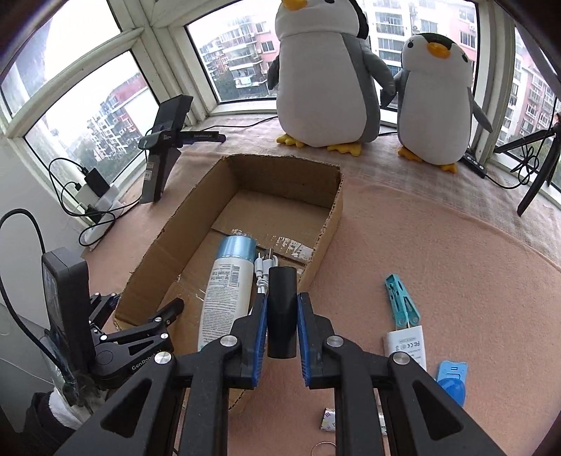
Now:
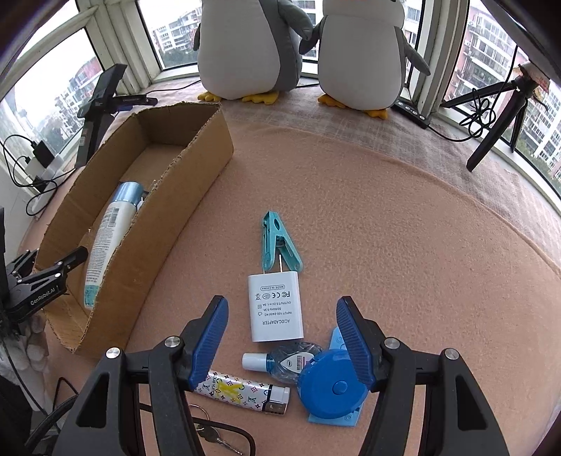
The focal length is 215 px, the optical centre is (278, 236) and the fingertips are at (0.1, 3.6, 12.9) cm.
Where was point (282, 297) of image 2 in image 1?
[414, 346]
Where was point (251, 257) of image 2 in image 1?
[379, 314]
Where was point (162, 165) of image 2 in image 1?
[266, 217]
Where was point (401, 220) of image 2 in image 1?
[478, 272]
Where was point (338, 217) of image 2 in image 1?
[438, 275]
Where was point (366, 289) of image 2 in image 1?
[459, 330]
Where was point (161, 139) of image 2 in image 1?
[255, 187]
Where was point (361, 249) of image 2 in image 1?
[455, 300]
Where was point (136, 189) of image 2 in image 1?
[250, 244]
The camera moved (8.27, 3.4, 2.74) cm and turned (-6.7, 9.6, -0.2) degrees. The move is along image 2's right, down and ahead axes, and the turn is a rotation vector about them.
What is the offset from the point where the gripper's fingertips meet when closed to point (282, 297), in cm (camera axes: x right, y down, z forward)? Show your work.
Match in image 1: (414, 346)
Lens distortion: too large to triangulate
Depth ≈ 13.5 cm
Right of the camera = (x - centre x) · depth / focal length = (282 - 278) · 13.5 / 215 = 0.3 cm
Down from the camera = (y - centre y) · depth / focal length = (297 - 236) · 13.5 / 215 = 3.8 cm
From the fingertips = (right, down, depth) - fingertips = (0.3, 3.8, 13.5) - (0.1, 3.6, 12.9) = (0.2, 0.2, 0.6) cm
Would closing now pinch that exact spot? yes
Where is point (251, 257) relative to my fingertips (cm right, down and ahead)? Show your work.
Match in image 1: (379, 314)
Lens distortion: too large to triangulate
Depth ≈ 16.6 cm
Right of the camera = (x - centre x) · depth / focal length = (251 - 278) · 16.6 / 215 = -2.1 cm
Down from the camera = (y - centre y) · depth / focal length = (257 - 236) · 16.6 / 215 = 1.6 cm
From the fingertips = (right, down, depth) - fingertips = (-2.1, 1.6, 16.6) - (0.1, 3.6, 12.9) = (-2.2, -2.0, 3.7) cm
Would closing now pinch that exact spot? no
